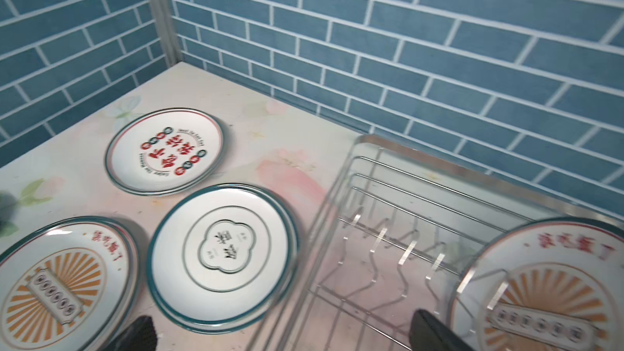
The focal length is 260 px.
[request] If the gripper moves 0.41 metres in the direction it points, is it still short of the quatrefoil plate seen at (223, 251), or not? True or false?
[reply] false
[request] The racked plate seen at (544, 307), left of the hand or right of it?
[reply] Pretty sure it's right.
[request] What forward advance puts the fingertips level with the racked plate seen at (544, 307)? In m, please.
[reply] 0.095 metres ahead.
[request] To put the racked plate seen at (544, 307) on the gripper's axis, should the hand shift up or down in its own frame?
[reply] To aim directly at the racked plate seen at (544, 307), the end effector must shift, in its own frame, down.
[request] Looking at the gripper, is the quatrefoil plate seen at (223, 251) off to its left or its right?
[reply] Confirmed: left.
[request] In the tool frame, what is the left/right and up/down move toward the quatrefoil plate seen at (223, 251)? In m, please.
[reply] The gripper should go 0.072 metres to the left and 0.156 metres down.
